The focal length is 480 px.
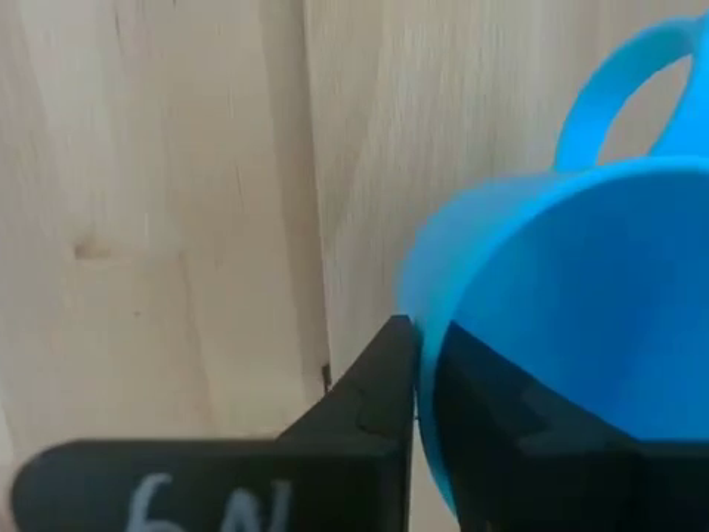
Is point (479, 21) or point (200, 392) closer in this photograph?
point (479, 21)

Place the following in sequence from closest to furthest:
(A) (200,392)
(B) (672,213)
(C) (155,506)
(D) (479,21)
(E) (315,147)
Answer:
(C) (155,506)
(B) (672,213)
(D) (479,21)
(E) (315,147)
(A) (200,392)

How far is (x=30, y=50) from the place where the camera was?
18.6cm

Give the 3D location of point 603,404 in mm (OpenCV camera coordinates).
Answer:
(74, 41, 139)

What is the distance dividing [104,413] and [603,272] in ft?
0.701

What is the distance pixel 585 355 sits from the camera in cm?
14.2

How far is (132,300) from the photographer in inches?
8.28

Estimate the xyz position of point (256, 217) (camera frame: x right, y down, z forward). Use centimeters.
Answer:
(-4.2, -2.1, 20.9)

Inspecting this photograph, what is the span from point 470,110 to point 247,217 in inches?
4.03

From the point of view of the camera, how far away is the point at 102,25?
0.187 meters

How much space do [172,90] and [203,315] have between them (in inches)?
3.75

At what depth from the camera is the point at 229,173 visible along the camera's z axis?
0.668 feet

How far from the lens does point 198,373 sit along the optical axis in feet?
0.723

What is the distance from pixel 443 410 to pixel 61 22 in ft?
0.664

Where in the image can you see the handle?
(649, 89)

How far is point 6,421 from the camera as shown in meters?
0.215

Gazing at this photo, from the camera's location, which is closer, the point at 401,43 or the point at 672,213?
the point at 672,213

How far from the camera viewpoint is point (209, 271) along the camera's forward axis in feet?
0.693
